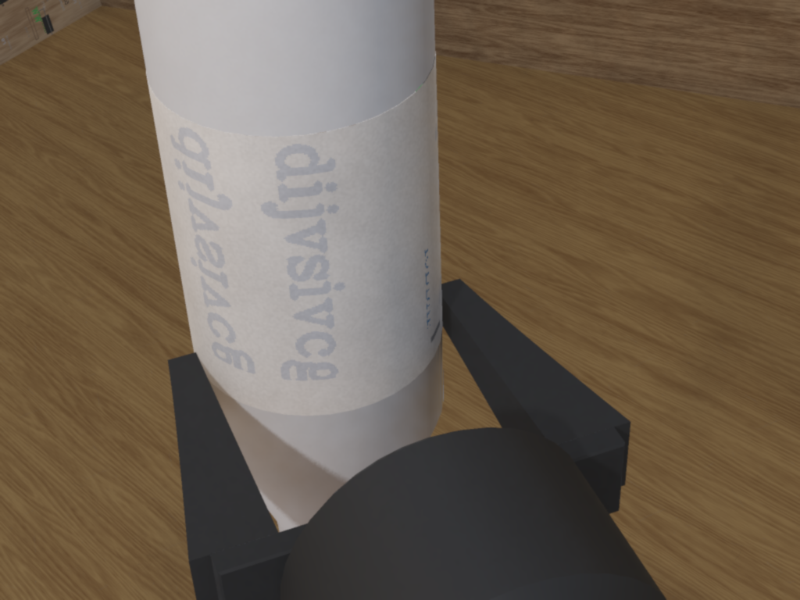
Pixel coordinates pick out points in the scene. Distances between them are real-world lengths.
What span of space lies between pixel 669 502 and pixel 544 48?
123.6 centimetres

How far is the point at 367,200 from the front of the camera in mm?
298

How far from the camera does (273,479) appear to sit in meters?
0.347

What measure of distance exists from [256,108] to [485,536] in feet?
0.299

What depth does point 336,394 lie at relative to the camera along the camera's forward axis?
1.074 ft

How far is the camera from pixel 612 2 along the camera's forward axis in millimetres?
2627

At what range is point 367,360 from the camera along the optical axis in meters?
0.324

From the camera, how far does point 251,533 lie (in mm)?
292

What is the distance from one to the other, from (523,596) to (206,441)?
0.308ft

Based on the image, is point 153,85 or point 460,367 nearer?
point 153,85

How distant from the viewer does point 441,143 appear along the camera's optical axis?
8.704 ft

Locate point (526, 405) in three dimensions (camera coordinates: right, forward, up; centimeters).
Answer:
(2.7, 31.9, -2.3)

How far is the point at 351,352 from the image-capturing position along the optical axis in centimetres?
32.1

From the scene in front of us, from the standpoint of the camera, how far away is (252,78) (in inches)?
10.82

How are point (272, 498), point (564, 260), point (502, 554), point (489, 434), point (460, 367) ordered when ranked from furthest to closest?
point (564, 260) > point (460, 367) > point (272, 498) > point (489, 434) > point (502, 554)

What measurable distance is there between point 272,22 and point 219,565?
104mm

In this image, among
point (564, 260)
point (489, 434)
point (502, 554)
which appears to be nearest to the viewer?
point (502, 554)

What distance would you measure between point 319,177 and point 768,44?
2.316m

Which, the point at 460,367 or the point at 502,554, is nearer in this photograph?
the point at 502,554

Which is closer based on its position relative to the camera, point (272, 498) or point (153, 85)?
point (153, 85)

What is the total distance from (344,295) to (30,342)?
7.003ft

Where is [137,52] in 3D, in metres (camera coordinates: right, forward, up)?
(-0.585, 3.276, 0.551)

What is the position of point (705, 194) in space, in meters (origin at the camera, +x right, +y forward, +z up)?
(0.487, 2.343, 0.169)
